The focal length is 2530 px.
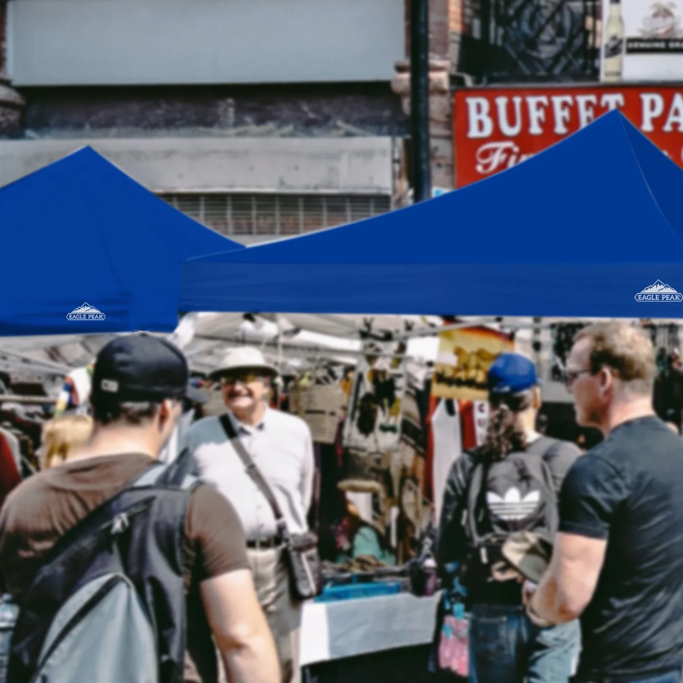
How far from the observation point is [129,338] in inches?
279

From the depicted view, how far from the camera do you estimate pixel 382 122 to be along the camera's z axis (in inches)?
878

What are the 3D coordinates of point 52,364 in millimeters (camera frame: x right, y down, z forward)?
(-1821, 143, 15950)

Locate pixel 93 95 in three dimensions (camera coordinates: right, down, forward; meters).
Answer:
(-2.24, -2.22, 22.80)

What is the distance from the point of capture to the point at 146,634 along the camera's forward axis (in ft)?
20.9

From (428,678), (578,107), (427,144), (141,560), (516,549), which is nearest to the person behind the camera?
(141,560)

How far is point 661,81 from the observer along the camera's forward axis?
2185 centimetres

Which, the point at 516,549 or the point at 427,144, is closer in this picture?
the point at 516,549

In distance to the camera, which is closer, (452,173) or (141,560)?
(141,560)

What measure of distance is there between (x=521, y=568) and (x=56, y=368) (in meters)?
6.62

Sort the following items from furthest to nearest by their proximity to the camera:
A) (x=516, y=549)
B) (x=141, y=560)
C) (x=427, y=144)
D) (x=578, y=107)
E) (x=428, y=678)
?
1. (x=578, y=107)
2. (x=427, y=144)
3. (x=428, y=678)
4. (x=516, y=549)
5. (x=141, y=560)

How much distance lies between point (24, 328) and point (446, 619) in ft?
15.8

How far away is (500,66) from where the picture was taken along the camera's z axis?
22.4 meters

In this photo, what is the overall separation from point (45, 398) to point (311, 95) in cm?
755

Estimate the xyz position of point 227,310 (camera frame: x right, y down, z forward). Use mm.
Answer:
(-350, -95, 7750)

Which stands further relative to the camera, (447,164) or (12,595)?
(447,164)

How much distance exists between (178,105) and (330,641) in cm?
1072

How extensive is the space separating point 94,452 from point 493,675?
4799mm

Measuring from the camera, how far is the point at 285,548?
12234 mm

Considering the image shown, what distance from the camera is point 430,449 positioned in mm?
14265

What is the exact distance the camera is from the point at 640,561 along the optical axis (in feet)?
26.7

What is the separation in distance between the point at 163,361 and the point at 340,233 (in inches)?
37.2

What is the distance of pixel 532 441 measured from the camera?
38.7 feet
